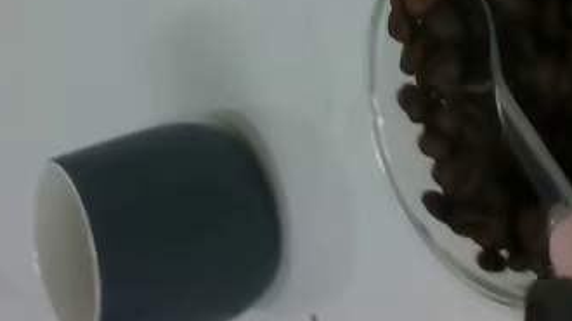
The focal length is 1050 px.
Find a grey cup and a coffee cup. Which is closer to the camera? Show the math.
Grey cup: pixel (163, 231), depth ≈ 42.8 cm
Coffee cup: pixel (545, 101), depth ≈ 22.9 cm
Comparison: 22.9 < 42.8
Closer to the camera: coffee cup
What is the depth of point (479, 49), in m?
0.225
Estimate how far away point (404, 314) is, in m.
0.393
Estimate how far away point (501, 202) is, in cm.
23.1
